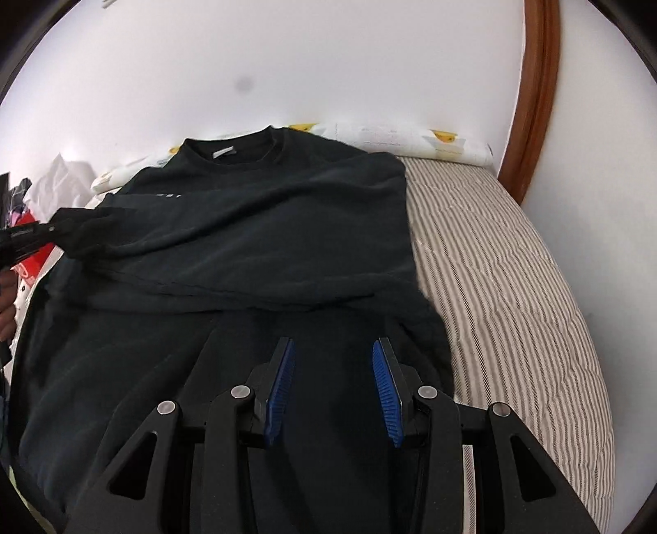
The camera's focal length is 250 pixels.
Can you tell me which is farther away, the striped quilt seen at <513, 288> or pixel <540, 218>?
pixel <540, 218>
Guess how far pixel <520, 268> is from the lens.
Maybe 22 cm.
Pixel <241, 90> or pixel <262, 398>: which one is nearer the camera?
I'd say pixel <262, 398>.
